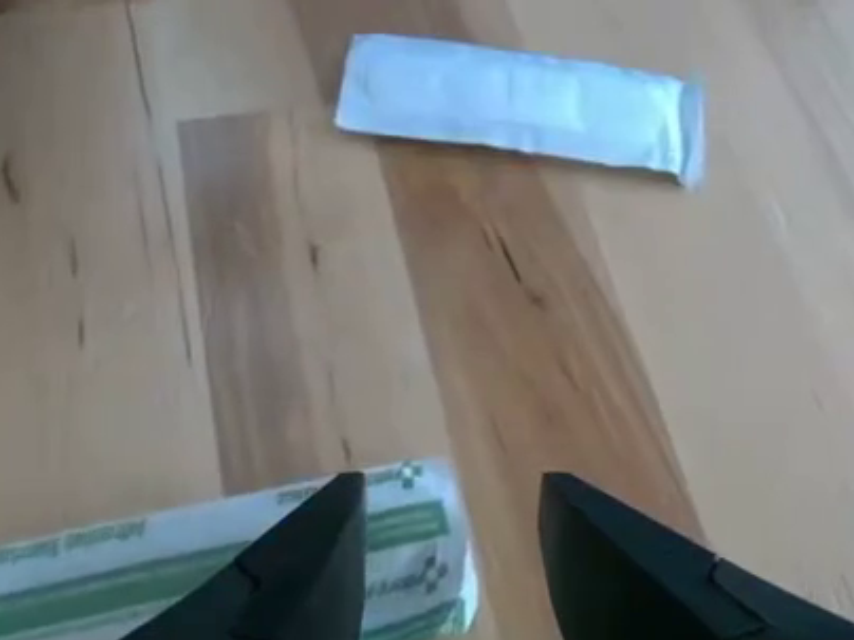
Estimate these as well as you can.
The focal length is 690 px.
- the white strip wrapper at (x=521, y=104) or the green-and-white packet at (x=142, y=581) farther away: white strip wrapper
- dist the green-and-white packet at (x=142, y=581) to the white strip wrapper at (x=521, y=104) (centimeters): 13.5
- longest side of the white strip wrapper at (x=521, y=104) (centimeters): 9.1
